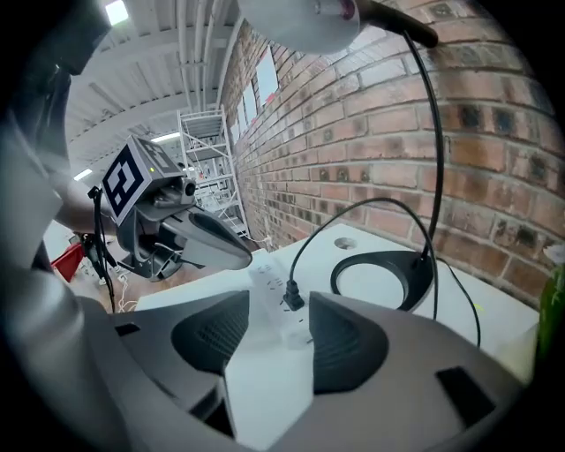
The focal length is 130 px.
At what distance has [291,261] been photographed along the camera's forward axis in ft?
0.923

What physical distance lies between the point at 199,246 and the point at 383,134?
0.392 m

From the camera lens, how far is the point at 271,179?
2.613 feet

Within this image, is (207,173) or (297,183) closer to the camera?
(297,183)

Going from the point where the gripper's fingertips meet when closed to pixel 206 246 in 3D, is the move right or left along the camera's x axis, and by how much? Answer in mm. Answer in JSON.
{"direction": "left", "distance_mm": 65}

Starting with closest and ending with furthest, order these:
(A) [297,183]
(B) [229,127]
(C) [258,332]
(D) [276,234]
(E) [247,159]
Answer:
(C) [258,332]
(A) [297,183]
(D) [276,234]
(E) [247,159]
(B) [229,127]

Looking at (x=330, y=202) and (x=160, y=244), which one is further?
(x=330, y=202)

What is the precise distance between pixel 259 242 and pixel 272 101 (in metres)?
1.376

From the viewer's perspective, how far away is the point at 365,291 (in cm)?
17.6

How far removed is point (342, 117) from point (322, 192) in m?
0.245

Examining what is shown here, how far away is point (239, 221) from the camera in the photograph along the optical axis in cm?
231.5

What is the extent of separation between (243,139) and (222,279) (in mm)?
1208

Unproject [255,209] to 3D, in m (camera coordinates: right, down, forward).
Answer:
(-0.260, -0.145, 1.312)

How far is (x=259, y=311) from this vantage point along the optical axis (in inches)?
6.99

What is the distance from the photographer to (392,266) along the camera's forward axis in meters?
0.193

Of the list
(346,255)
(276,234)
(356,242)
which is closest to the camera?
(346,255)

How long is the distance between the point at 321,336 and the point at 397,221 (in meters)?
0.316

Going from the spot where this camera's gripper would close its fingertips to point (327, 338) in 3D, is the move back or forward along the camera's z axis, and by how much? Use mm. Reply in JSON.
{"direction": "back", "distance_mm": 36}

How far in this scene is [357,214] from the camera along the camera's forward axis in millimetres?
358

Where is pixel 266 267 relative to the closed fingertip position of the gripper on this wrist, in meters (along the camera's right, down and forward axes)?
(-0.022, 0.027, 0.133)

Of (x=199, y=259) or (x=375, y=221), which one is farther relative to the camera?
(x=375, y=221)

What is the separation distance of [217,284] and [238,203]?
1671 mm

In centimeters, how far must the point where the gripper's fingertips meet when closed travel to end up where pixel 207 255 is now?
7.2

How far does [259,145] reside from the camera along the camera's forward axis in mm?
792

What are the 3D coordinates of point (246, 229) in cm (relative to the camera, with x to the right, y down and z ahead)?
(-51.7, 7.4, 194.0)

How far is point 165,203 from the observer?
0.352 ft

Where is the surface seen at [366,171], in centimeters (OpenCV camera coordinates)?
(21.7, -13.4, 29.2)
